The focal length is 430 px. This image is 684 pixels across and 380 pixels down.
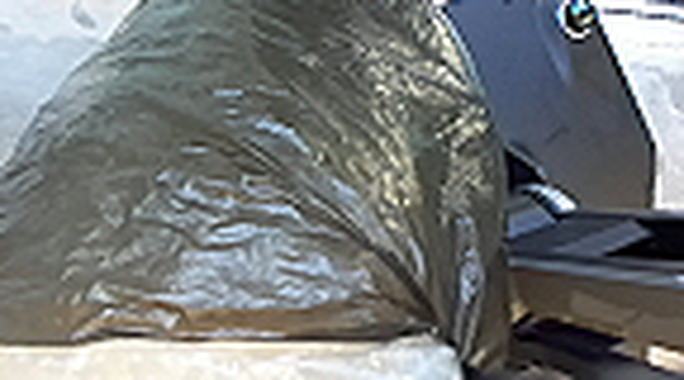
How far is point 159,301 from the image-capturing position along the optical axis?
4.63 inches

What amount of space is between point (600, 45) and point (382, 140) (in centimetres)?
54.7

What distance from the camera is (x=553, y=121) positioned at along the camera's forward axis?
0.51 meters

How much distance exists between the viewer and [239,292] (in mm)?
117

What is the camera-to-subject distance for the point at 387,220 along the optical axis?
0.13 meters

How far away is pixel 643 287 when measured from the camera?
15.9cm

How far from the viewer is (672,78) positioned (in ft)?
3.47

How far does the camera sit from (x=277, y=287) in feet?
0.38

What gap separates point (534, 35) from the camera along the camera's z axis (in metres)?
0.53

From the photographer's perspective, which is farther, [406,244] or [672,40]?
[672,40]

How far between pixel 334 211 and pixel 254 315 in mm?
36

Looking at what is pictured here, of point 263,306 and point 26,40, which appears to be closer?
point 263,306

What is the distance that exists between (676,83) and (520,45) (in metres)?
0.84

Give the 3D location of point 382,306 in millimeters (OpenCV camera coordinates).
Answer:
(11, 31, 116)

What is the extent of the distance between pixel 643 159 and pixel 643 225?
14.37 inches

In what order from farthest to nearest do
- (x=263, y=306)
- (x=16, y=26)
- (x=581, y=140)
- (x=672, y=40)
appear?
(x=672, y=40) > (x=16, y=26) > (x=581, y=140) > (x=263, y=306)

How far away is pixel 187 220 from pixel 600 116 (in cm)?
56.1

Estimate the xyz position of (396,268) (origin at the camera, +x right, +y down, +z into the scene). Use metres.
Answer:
(0.016, 0.022, 0.121)

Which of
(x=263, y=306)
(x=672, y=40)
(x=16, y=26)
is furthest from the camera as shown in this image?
(x=672, y=40)

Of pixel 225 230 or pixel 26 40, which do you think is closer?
pixel 225 230

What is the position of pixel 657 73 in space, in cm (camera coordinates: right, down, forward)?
(79.8, -29.5, 104.7)

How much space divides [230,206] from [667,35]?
1.35m

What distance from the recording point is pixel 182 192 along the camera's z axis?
0.13 meters
